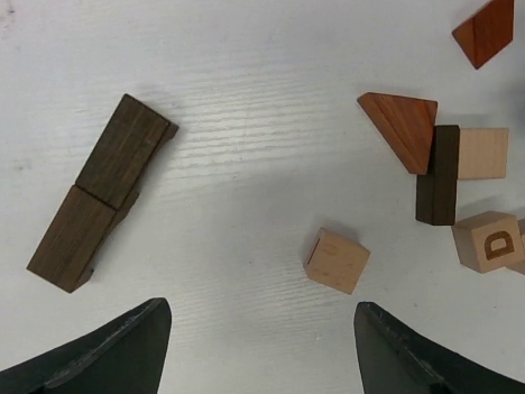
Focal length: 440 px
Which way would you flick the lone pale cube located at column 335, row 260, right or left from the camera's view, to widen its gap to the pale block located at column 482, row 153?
left

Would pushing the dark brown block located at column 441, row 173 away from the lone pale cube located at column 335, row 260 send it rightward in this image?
yes

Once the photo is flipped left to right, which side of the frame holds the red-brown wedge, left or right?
left

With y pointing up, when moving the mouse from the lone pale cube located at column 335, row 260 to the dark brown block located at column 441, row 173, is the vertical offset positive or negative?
positive

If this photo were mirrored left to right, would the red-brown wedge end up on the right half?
no

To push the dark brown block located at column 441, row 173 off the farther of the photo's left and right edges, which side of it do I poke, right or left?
right

